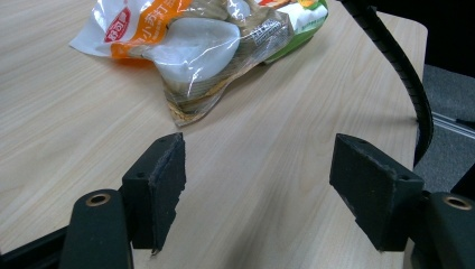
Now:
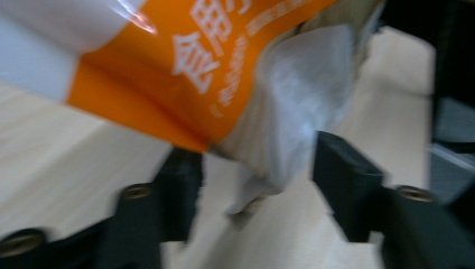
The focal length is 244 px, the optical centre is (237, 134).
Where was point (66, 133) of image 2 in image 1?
[88, 135]
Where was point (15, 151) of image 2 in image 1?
[49, 153]
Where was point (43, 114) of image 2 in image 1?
[68, 121]
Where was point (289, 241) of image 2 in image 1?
[282, 211]
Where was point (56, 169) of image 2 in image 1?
[82, 164]
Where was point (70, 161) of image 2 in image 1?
[92, 158]
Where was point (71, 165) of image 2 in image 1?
[94, 160]
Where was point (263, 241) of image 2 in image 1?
[259, 212]
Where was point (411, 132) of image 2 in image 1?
[401, 109]
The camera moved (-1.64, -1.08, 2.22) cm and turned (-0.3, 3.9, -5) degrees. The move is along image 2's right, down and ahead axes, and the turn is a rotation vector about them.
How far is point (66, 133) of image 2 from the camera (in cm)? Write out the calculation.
Same point in image 1: (88, 135)
Lens distortion: small
Corrected for the turn = (88, 135) rotated by (0.3, -3.9, 5) degrees = (65, 119)
Parallax in y = 119 − 133 = -14 px
Pixels from centre = 119 − 134 = -15 px
Depth = (focal length × move down − pixels from centre × move ahead) / parallax = (244 × (-1.08) − (-15) × 2.22) / (-14) = (-263.52 − (-33.3)) / (-14) = -230.22 / (-14) = 16.4 cm
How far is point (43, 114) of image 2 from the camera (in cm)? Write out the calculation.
Same point in image 1: (68, 121)
Lens distortion: small
Corrected for the turn = (68, 121) rotated by (0.3, -3.9, 5) degrees = (44, 103)
Parallax in y = 103 − 114 = -11 px
Pixels from centre = 103 − 134 = -31 px
Depth = (focal length × move down − pixels from centre × move ahead) / parallax = (244 × (-1.08) − (-31) × 2.22) / (-11) = (-263.52 − (-68.82)) / (-11) = -194.7 / (-11) = 17.7 cm
